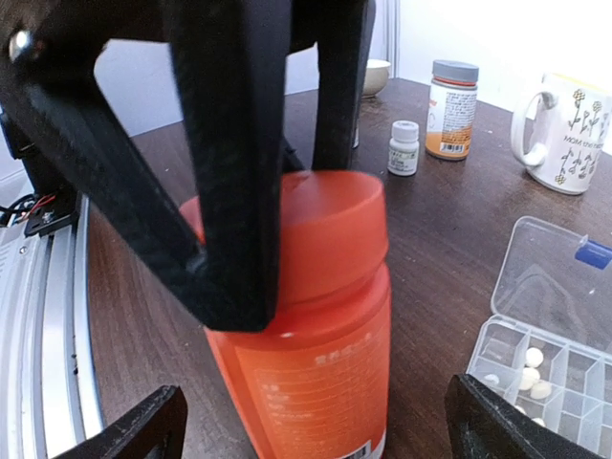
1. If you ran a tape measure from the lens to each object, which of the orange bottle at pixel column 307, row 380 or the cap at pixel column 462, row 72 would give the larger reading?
the cap
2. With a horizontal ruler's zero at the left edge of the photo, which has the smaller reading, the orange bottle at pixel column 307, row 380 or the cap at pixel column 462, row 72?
the orange bottle
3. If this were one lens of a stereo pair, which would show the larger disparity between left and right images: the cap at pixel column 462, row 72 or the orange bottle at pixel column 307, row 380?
the orange bottle
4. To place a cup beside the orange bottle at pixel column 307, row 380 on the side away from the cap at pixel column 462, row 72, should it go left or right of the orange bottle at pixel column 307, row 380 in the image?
left
